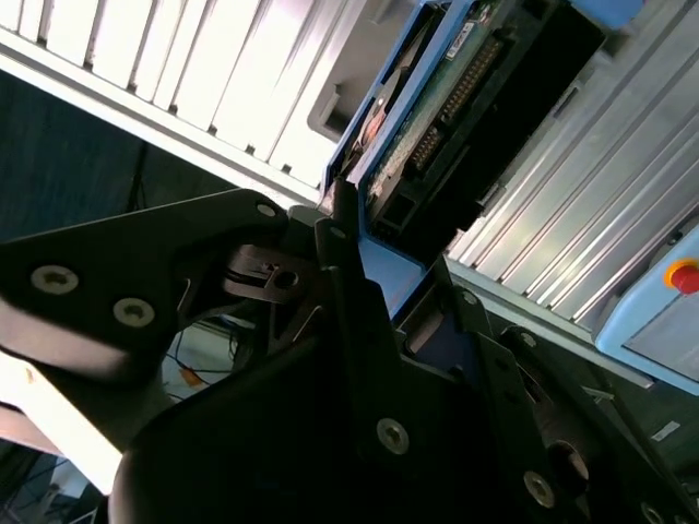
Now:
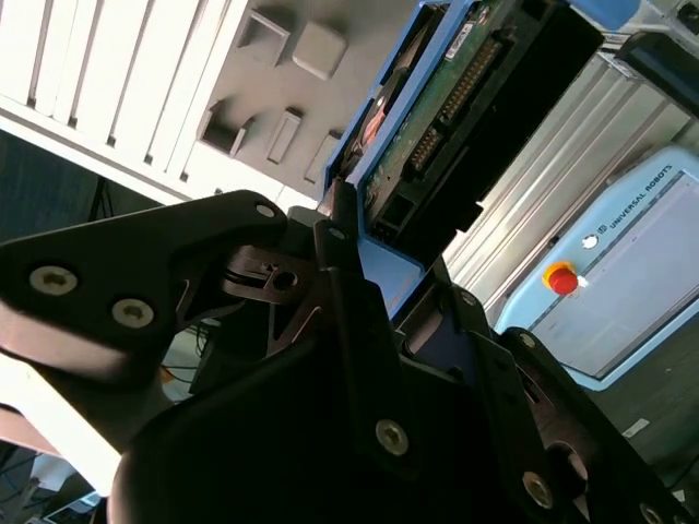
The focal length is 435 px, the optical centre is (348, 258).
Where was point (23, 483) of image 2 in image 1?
[42, 489]
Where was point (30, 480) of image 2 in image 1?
[49, 487]
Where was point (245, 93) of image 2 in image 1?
[367, 76]
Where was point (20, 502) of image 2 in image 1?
[39, 509]
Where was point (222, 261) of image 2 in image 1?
on the gripper
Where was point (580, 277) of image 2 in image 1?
out of view
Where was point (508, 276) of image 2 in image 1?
[616, 274]
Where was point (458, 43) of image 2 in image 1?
moved
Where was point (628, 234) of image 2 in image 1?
out of view
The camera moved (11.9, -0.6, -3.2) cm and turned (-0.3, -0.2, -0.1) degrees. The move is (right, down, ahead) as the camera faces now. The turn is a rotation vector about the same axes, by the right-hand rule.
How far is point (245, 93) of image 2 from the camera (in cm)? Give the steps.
In image 1: (367, 76)
Lens distortion: small
With the camera's turn undone = (367, 76) rotated by (0.3, 0.2, 0.1) degrees = (369, 73)
Shift in x = 369 - 245 = 124 px
Pixels from centre = 369 - 348 = 21 px
Depth = (focal length × move right - pixels from centre × move ahead) / shift = (435 × 11.9 - 21 × (-3.2)) / 124 = (5176.5 - (-67.2)) / 124 = 5243.7 / 124 = 42.3 cm
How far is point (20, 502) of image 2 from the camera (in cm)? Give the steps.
In image 1: (39, 509)
Lens distortion: small
With the camera's turn undone = (39, 509) rotated by (0.3, 0.2, 0.1) degrees = (42, 505)
Shift in x = 42 - 20 = 22 px
Pixels from centre = 42 - 348 = -306 px
Depth = (focal length × move right - pixels from centre × move ahead) / shift = (435 × 11.9 - (-306) × (-3.2)) / 22 = (5176.5 - 979.2) / 22 = 4197.3 / 22 = 190.8 cm
